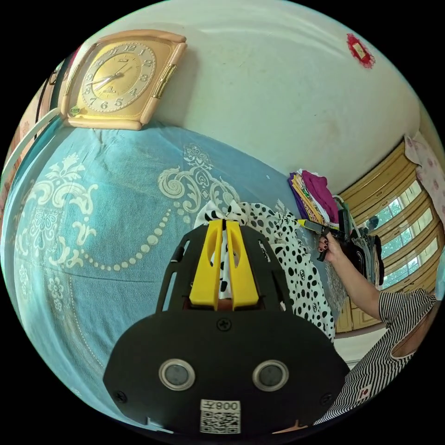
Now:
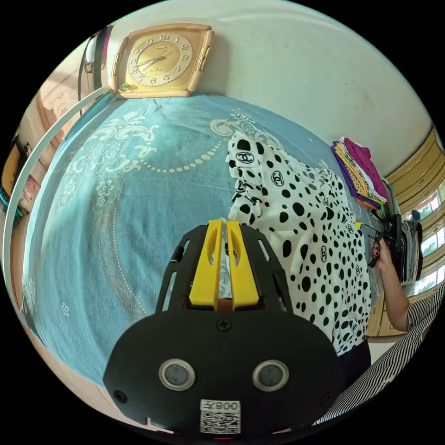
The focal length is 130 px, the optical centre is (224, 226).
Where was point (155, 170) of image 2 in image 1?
[99, 267]
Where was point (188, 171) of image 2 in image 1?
[135, 266]
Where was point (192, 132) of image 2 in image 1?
[136, 196]
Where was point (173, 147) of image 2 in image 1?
[114, 226]
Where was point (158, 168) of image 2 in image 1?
[101, 263]
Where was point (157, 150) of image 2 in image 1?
[96, 233]
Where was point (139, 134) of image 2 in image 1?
[76, 200]
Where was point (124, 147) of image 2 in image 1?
[62, 223]
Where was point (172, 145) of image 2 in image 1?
[113, 222]
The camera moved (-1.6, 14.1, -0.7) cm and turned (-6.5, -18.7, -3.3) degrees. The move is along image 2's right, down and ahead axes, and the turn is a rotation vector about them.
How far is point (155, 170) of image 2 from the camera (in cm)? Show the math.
In image 1: (99, 267)
Lens distortion: too large to triangulate
Depth ≈ 21.3 cm
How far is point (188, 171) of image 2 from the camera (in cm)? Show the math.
In image 1: (135, 266)
Lens distortion: too large to triangulate
Depth ≈ 23.1 cm
